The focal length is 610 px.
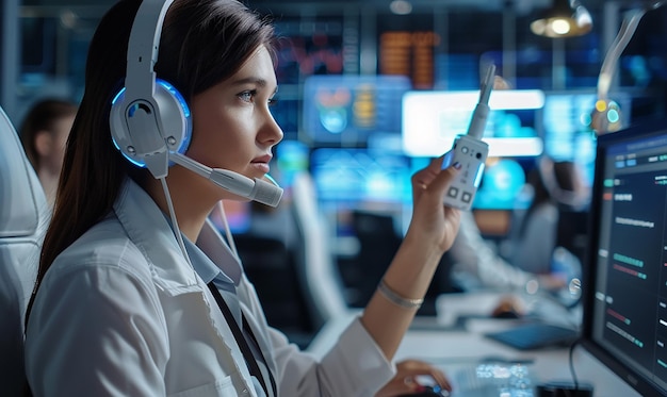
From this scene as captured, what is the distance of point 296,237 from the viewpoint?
8.64 ft

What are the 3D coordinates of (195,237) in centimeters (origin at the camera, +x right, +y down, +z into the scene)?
(-21, 6, 94)

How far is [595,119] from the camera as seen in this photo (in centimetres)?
154

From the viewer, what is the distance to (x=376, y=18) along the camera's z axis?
5598 mm

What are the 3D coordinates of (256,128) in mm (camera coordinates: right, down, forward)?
(-112, -102, 876)

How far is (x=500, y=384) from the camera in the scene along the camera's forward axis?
3.83 ft

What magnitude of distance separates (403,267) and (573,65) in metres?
4.92

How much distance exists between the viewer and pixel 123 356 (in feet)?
2.16

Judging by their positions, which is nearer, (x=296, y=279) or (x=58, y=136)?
(x=58, y=136)

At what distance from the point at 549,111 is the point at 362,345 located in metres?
4.70

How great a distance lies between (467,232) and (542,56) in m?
3.18

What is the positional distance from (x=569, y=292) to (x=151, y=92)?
78.4 inches

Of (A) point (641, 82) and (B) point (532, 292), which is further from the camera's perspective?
(A) point (641, 82)

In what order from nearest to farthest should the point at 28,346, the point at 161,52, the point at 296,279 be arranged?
1. the point at 28,346
2. the point at 161,52
3. the point at 296,279

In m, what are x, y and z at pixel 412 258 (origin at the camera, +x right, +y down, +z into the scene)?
(0.15, 0.11, 1.15)

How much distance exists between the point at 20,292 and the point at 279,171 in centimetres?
456

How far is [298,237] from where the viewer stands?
2596 millimetres

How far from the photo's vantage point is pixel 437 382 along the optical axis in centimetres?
117

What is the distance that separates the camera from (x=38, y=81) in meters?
5.88

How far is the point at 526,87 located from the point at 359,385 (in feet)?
16.0

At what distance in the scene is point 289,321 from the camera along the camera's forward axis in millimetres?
3221

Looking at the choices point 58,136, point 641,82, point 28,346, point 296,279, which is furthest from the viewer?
point 641,82

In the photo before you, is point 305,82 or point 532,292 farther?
point 305,82
